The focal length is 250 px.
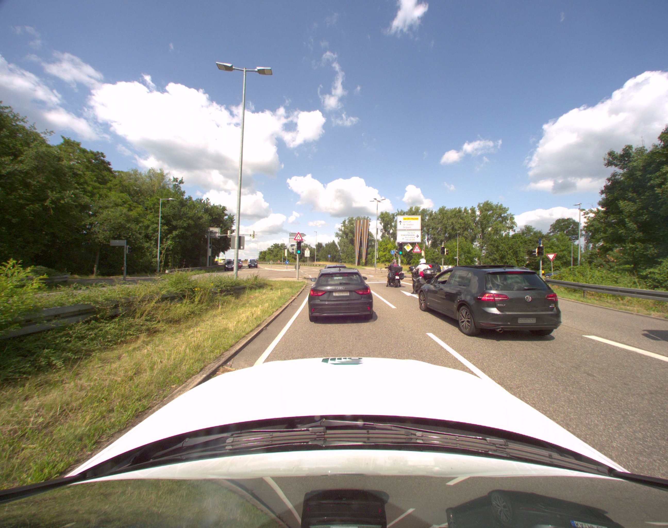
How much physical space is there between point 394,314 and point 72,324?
666cm

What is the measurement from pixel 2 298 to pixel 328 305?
16.3 ft

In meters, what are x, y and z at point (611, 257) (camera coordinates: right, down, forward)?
(84.61, -1.43, 77.38)

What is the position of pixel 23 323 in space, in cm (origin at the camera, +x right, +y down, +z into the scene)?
(-355, 68, 282)

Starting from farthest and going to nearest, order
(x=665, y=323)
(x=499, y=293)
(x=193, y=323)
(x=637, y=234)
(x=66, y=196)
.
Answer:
(x=637, y=234), (x=66, y=196), (x=665, y=323), (x=193, y=323), (x=499, y=293)

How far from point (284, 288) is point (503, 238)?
273 ft

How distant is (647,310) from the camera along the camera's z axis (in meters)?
8.26

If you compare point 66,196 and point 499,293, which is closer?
point 499,293

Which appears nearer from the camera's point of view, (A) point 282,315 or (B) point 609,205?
(A) point 282,315

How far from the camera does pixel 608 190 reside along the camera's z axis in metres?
21.1

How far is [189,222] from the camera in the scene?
31168mm

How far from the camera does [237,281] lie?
399 inches

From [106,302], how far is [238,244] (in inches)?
275

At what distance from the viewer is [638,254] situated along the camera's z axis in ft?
56.5

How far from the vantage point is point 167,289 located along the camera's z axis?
600cm

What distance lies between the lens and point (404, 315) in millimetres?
7328

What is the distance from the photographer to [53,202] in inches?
577

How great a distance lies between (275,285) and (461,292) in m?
11.1

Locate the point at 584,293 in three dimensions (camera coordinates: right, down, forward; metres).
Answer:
(11.23, 1.40, 11.44)

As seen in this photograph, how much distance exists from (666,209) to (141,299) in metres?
22.8

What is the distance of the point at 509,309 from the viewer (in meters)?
4.71

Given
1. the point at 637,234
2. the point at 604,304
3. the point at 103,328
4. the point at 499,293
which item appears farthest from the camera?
the point at 637,234

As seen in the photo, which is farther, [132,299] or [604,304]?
[604,304]
